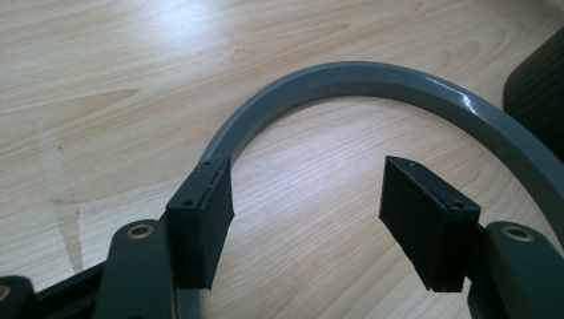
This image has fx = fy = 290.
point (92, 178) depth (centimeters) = 14.7
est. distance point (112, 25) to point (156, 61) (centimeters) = 4.2
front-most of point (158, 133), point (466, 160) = point (158, 133)
